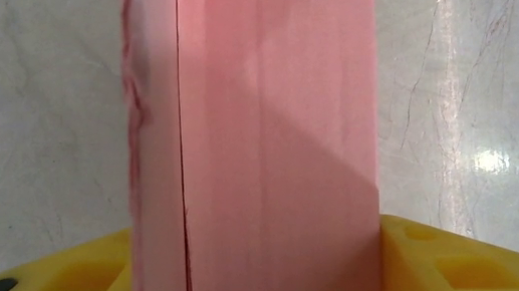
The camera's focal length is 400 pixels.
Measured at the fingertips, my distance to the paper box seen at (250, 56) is 4.5 centimetres.
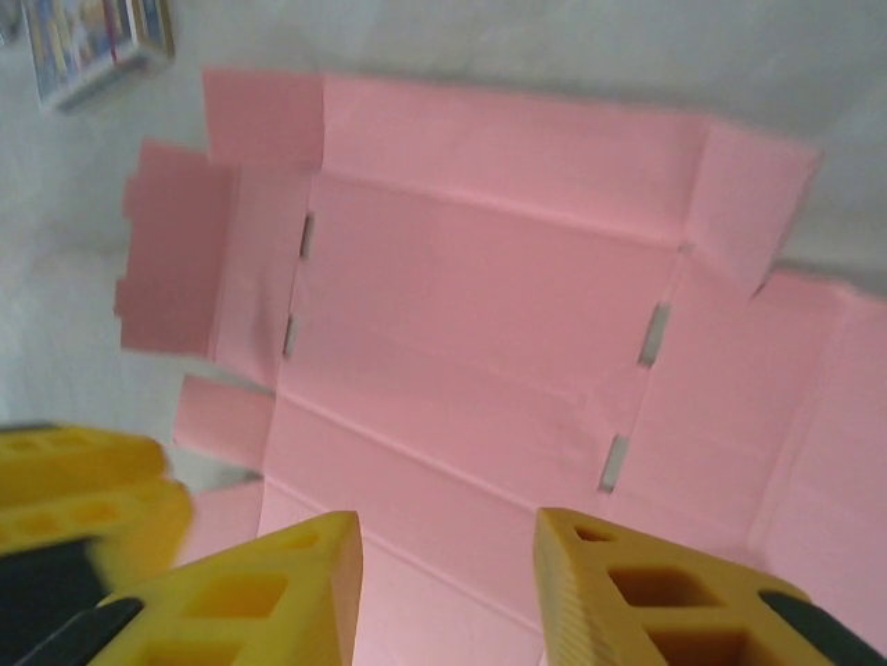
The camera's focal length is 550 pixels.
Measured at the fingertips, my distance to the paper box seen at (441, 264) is 13.0 centimetres.
